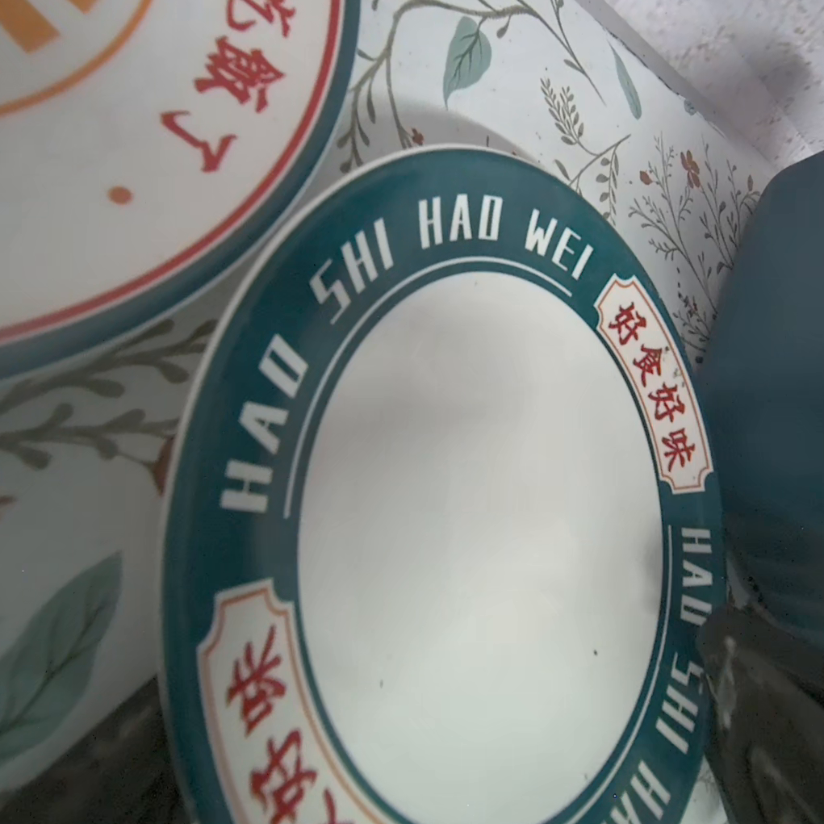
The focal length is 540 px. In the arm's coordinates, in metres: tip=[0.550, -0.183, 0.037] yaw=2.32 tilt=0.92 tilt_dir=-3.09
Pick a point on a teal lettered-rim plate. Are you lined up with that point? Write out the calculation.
Teal lettered-rim plate: pixel (240, 693)
Spot straight below the gripper: (381, 651)
Gap right in the image: about -0.032 m
Gap up in the image: about 0.001 m
Image right, in the arm's axes = (cos(yaw), sin(yaw)) = (cos(2.32), sin(2.32)) = (-0.681, 0.732)
Image up, in the arm's axes = (-sin(yaw), cos(yaw)) = (-0.732, -0.681)
Move = gap right * image right + gap up * image up = -0.032 * (-0.681, 0.732) + 0.001 * (-0.732, -0.681) = (0.021, -0.024) m
Goal = tip + move = (0.550, -0.183) + (0.021, -0.024) = (0.571, -0.207) m
Distance to move = sqrt(0.021^2 + (-0.024)^2) = 0.032 m
Lined up (within 0.02 m)? 0.032 >= 0.02, so no
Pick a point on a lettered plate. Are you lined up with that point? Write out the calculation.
Lettered plate: pixel (445, 589)
Spot straight below the gripper: (381, 651)
Gap right in the image: about 0.017 m
Gap up in the image: about 0.009 m
Image right, in the arm's axes = (cos(yaw), sin(yaw)) = (cos(2.32), sin(2.32)) = (-0.681, 0.732)
Image up, in the arm's axes = (-sin(yaw), cos(yaw)) = (-0.732, -0.681)
Move = gap right * image right + gap up * image up = 0.017 * (-0.681, 0.732) + 0.009 * (-0.732, -0.681) = (-0.018, 0.006) m
Goal = tip + move = (0.550, -0.183) + (-0.018, 0.006) = (0.532, -0.177) m
Distance to move = sqrt((-0.018)^2 + 0.006^2) = 0.019 m
Lined up (within 0.02 m)? 0.019 < 0.02, so yes
